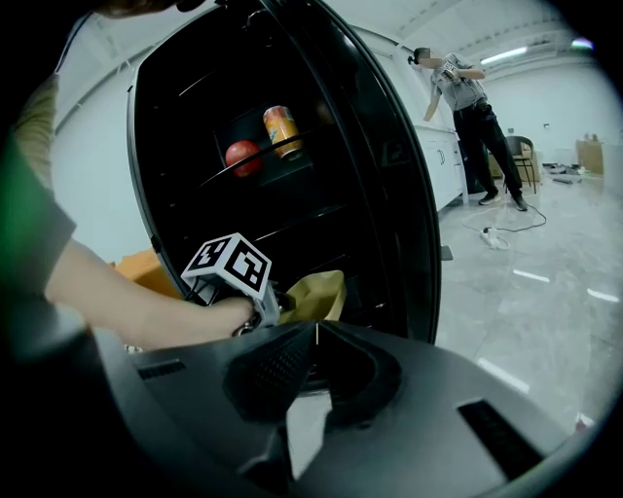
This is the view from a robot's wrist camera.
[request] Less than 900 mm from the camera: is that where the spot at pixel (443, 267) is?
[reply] yes
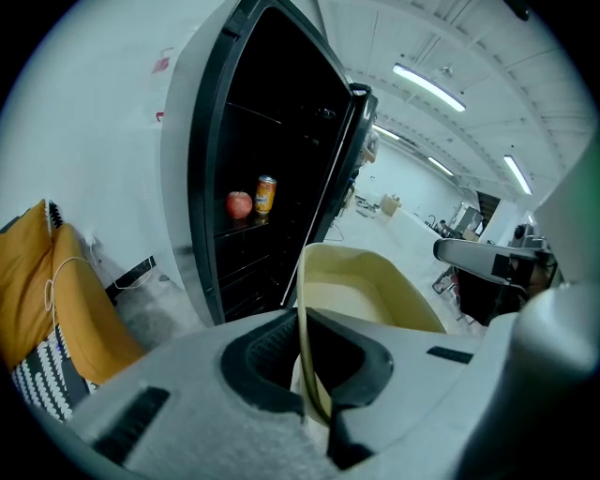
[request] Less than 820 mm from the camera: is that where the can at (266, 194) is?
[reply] yes
